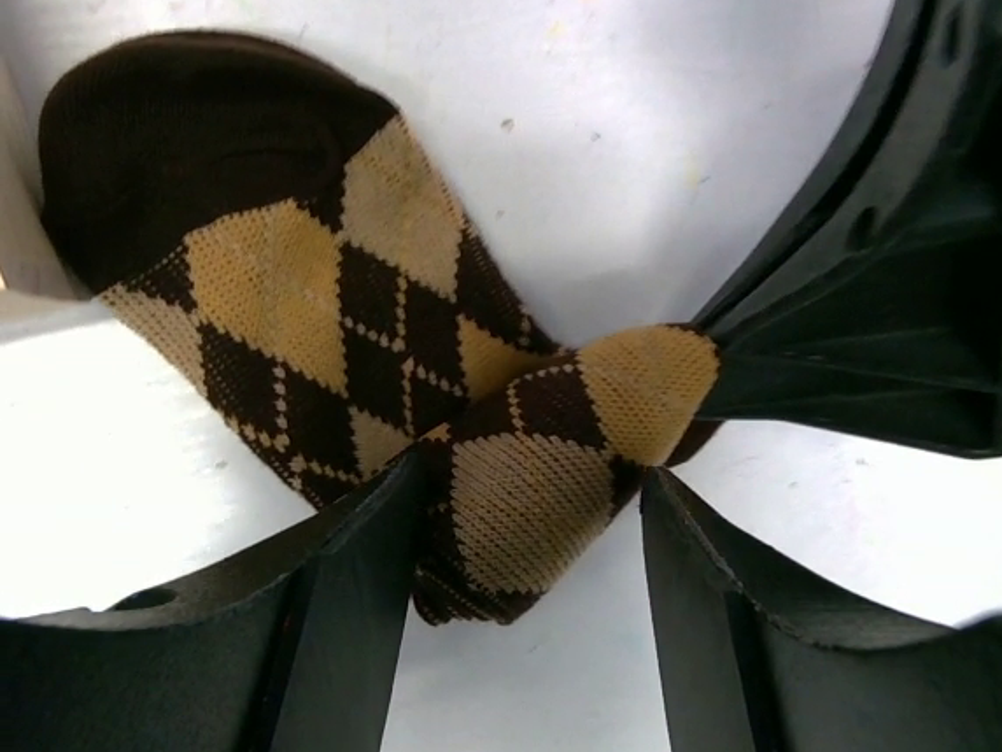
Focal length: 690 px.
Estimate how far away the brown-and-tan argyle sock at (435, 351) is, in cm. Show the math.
Physical size ≈ 14.3 cm
Endpoints: (121, 44), (608, 520)
Size in the image = √((608 - 121)² + (520 - 44)²) = 681 px
Depth = focal length × physical size / size in the image = 690 × 14.3 / 681 = 14.5 cm
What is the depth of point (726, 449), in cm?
21.5
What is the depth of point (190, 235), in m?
0.15
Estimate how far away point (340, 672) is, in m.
0.10
